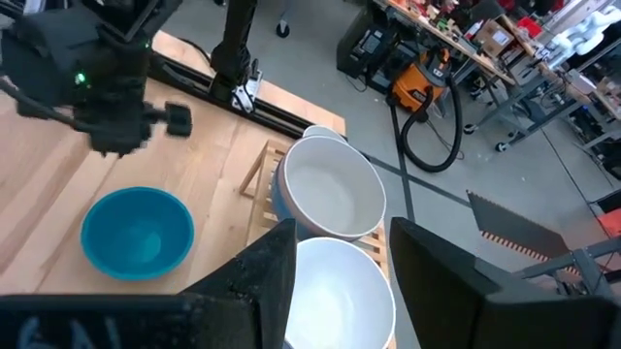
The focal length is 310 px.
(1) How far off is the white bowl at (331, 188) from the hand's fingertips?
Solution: 41.9 centimeters.
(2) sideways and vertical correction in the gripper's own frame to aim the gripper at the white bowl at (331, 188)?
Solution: Right by 2.2 centimeters; down by 14.9 centimeters.
